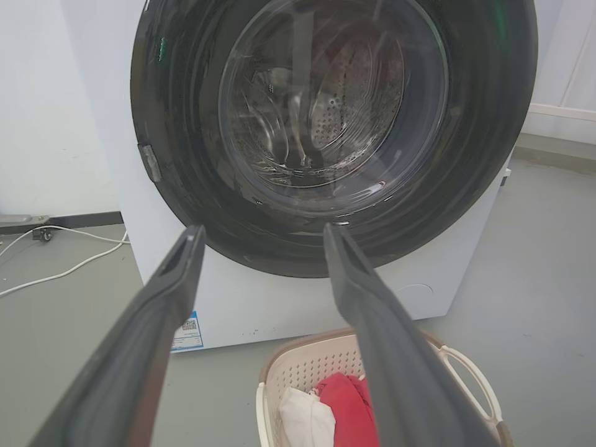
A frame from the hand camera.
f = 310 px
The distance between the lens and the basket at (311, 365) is 21.6 inches.
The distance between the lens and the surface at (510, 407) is 23.0 inches.
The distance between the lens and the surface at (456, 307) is 31.0 inches.
